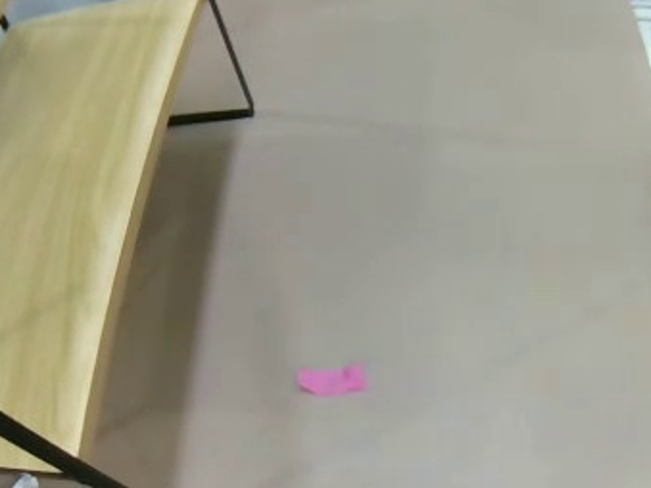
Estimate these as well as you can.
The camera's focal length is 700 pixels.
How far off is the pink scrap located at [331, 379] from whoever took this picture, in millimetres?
The camera is 518 mm from the pink scrap located at [331, 379].

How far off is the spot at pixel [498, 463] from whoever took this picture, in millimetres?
The camera is 458 mm from the spot at pixel [498, 463].

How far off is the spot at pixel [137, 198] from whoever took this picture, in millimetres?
The camera is 437 mm from the spot at pixel [137, 198].

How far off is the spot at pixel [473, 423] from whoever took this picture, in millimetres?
The camera is 477 mm from the spot at pixel [473, 423].

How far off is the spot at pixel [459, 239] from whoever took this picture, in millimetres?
The camera is 564 mm from the spot at pixel [459, 239].

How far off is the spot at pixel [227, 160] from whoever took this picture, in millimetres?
The camera is 660 mm from the spot at pixel [227, 160].

